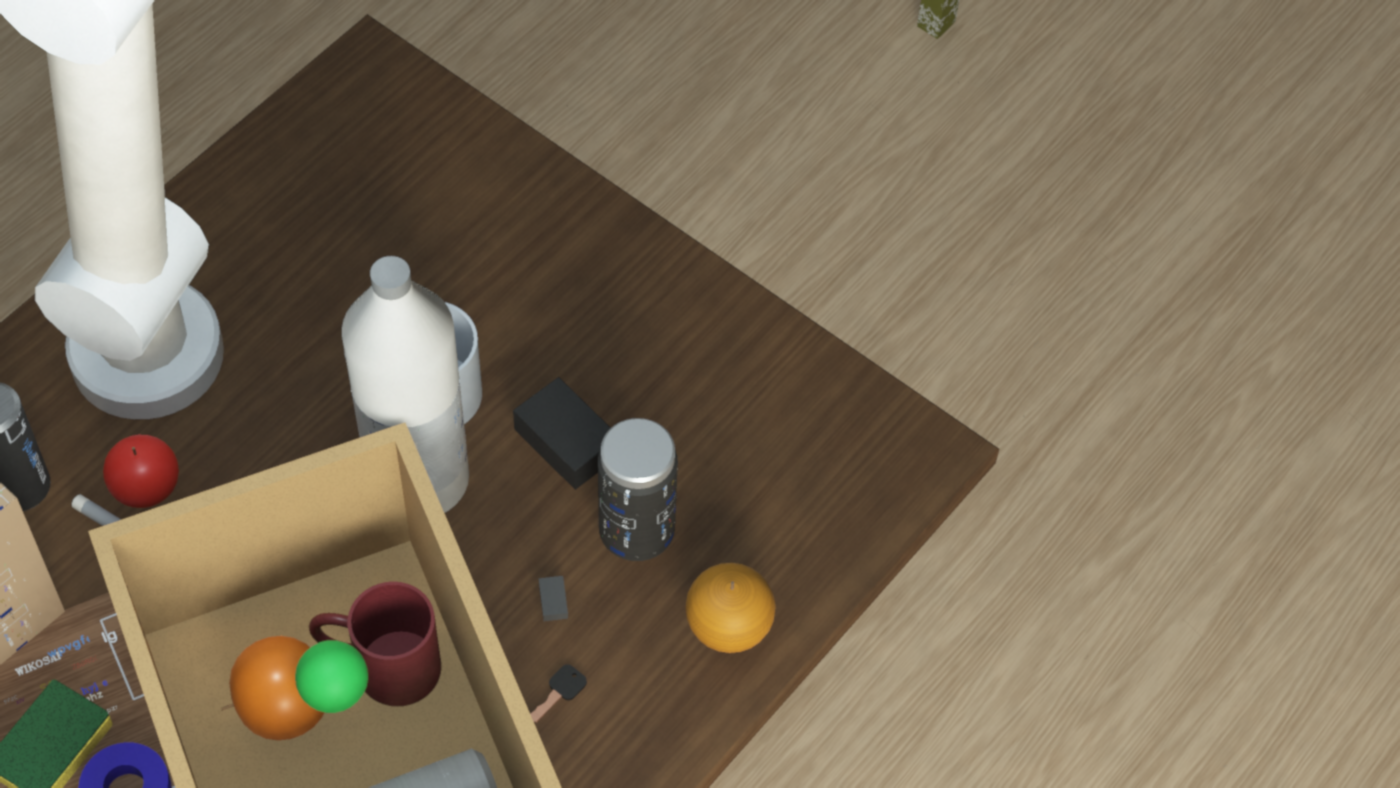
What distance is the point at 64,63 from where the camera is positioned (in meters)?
1.758

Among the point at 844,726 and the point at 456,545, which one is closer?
the point at 456,545

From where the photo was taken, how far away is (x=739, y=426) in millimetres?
2166

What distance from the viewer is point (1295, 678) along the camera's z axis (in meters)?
2.868

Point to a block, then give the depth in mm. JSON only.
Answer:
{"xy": [553, 598], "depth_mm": 2059}

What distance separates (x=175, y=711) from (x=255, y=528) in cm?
17.0

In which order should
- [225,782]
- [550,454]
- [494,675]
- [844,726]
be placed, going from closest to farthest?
[494,675], [225,782], [550,454], [844,726]

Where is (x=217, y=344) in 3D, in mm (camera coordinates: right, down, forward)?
(-425, -44, 2158)

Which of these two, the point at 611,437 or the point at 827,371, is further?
the point at 827,371

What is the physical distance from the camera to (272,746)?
198.9 centimetres

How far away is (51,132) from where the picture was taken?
3237 millimetres

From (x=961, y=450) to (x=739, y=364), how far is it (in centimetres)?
21.3

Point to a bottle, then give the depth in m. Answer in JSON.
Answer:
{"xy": [408, 372], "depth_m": 1.908}

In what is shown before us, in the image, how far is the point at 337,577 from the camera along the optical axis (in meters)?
2.071

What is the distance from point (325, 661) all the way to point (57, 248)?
4.614ft

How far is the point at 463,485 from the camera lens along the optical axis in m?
2.110

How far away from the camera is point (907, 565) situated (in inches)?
115.44

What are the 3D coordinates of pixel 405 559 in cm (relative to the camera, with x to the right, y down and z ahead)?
(-25.0, 14.1, 208.2)

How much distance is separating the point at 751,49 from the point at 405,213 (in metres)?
1.163
